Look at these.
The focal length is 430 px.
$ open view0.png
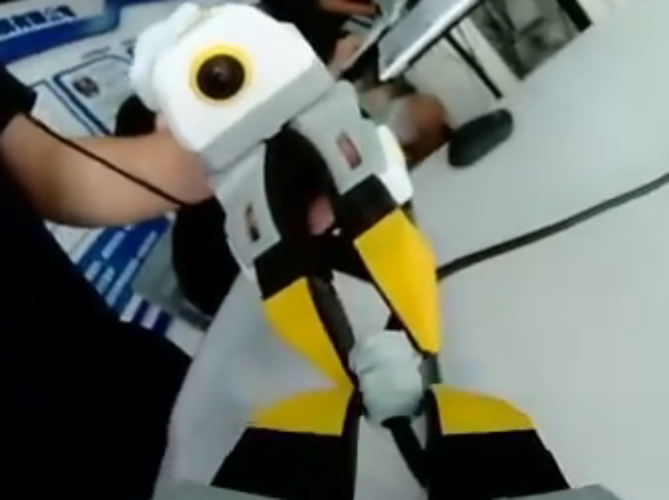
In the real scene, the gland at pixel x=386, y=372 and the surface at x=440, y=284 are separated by 11.6 inches, point to point.
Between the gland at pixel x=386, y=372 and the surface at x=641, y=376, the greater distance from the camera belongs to the surface at x=641, y=376.
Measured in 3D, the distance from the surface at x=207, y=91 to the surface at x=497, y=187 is 13.6 inches.
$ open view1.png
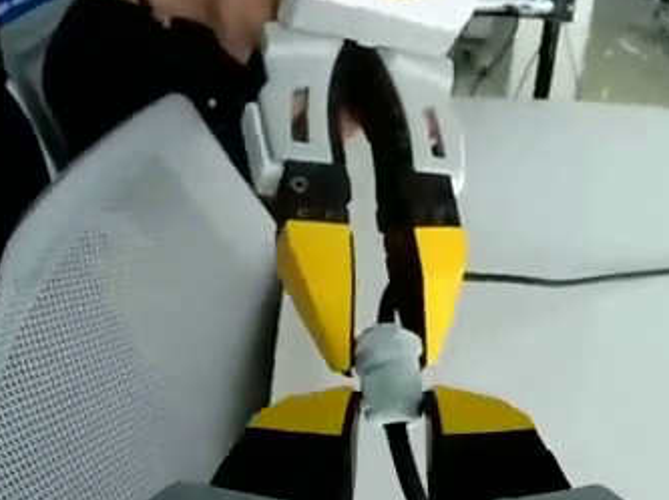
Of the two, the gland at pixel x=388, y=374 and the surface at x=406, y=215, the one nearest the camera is the gland at pixel x=388, y=374.
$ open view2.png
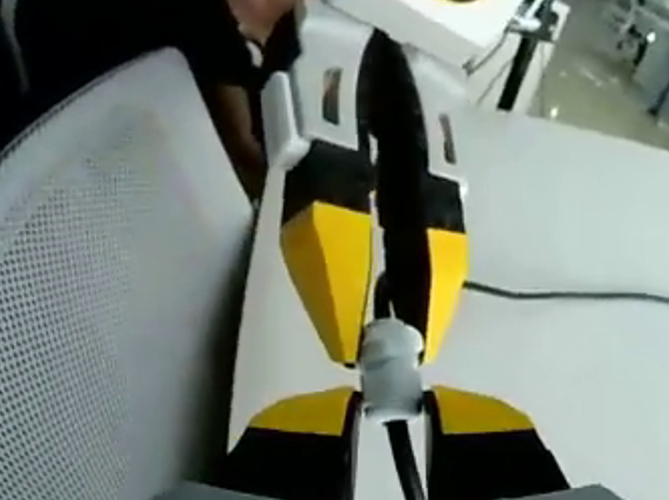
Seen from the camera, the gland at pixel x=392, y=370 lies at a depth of 4.7 inches.
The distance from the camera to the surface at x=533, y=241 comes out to 15.9 inches.
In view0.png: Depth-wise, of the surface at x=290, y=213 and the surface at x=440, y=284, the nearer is the surface at x=290, y=213.
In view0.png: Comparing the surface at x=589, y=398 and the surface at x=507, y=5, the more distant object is the surface at x=507, y=5.
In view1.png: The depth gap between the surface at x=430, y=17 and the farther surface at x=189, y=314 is 5.8 inches.
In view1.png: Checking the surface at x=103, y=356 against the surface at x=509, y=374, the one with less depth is the surface at x=103, y=356.
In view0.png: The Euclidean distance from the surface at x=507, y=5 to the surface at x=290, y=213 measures 107.3 inches.
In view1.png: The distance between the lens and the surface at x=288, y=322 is 12.8 inches.
